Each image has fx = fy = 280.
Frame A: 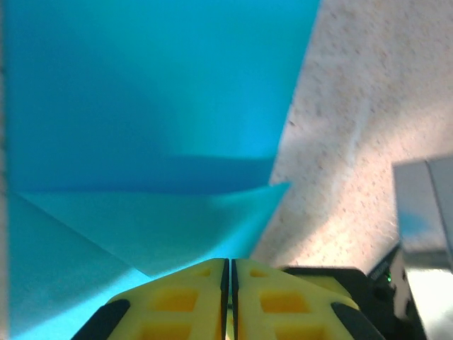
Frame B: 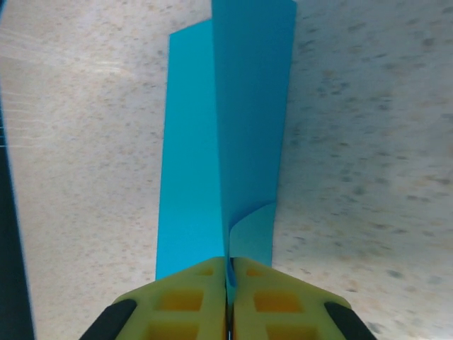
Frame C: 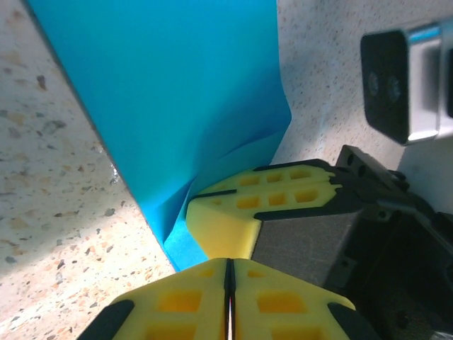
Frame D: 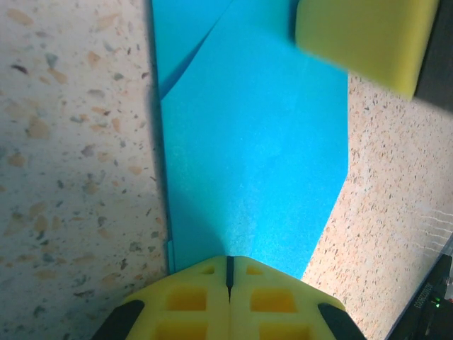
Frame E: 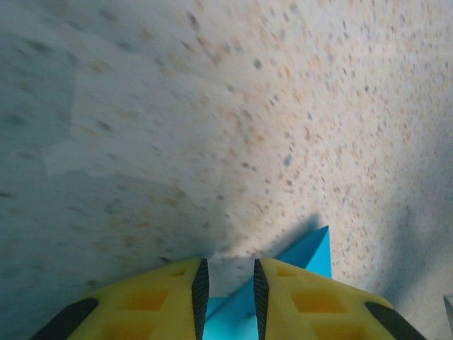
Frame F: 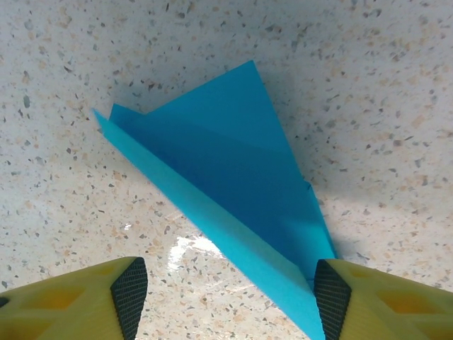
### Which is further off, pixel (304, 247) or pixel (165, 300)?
pixel (165, 300)

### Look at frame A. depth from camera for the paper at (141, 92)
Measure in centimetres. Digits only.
7.4

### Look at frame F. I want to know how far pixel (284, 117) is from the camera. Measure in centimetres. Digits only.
11.9

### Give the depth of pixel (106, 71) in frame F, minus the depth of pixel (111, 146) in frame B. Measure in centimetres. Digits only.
-12.4

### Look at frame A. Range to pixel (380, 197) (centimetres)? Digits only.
26.4

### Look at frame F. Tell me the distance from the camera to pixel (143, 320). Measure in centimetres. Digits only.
15.1

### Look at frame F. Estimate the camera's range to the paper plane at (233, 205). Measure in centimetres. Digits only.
12.5

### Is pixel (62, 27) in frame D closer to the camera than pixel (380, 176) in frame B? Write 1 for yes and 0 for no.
1

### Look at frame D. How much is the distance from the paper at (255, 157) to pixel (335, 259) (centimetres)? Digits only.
9.5

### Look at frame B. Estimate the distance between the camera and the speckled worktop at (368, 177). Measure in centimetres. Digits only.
11.4

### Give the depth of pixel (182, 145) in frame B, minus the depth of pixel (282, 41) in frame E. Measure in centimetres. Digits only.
7.4

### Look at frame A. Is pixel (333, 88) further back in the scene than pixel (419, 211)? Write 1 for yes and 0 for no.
1

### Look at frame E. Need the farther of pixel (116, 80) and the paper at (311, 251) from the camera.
paper at (311, 251)

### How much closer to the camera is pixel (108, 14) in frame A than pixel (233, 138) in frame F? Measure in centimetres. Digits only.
5.7

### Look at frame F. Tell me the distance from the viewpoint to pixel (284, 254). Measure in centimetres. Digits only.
12.8

